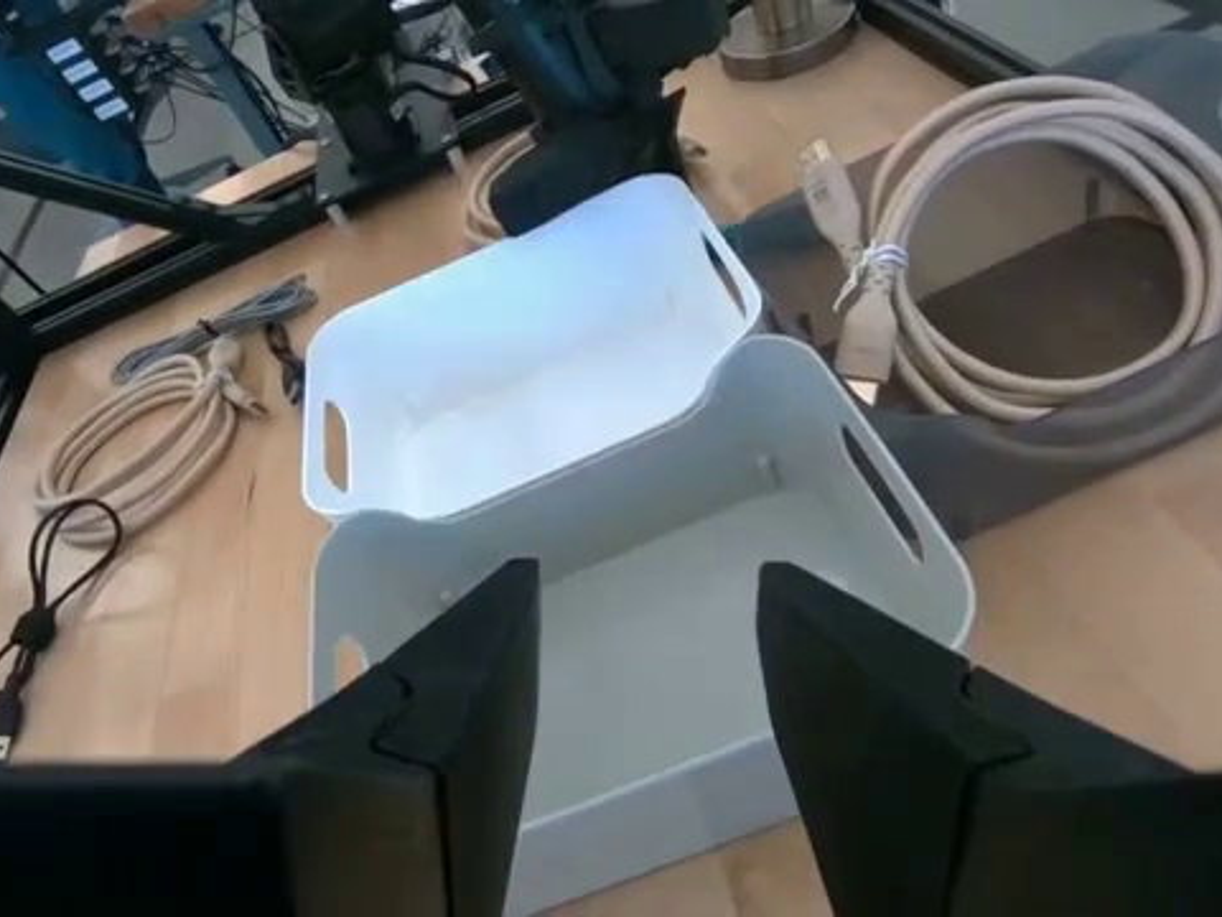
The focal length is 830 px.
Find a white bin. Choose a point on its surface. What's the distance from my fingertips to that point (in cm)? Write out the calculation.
Where the fingertips would meet: pixel (661, 598), depth ≈ 10.9 cm
White bin: pixel (739, 487), depth ≈ 34.2 cm
Ahead = object depth - fingertip depth = 34.2 - 10.9 = 23.3 cm
Right of the fingertips ≈ 5.5 cm
Down from the fingertips ≈ -0.6 cm
Straight-line distance = √(ahead² + right² + down²) = √(23.3² + 5.5² + (-0.6)²) = 23.9 cm
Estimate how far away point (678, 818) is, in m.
0.233
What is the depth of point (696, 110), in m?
0.585
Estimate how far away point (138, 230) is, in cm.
79.5
